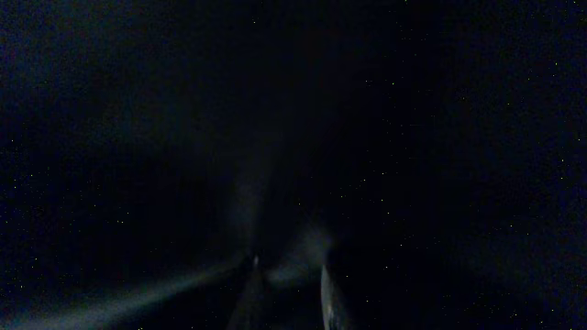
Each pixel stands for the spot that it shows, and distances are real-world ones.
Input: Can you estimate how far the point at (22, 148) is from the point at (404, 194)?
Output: 14 cm.
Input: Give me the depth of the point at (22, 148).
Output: 11 cm.
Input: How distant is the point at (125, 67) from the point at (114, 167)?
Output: 4 cm.
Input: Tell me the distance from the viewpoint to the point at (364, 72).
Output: 9 cm.
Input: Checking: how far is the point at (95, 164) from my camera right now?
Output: 11 cm.
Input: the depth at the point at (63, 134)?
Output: 10 cm.
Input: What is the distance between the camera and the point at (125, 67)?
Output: 10 cm.
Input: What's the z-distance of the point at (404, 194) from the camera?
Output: 10 cm.
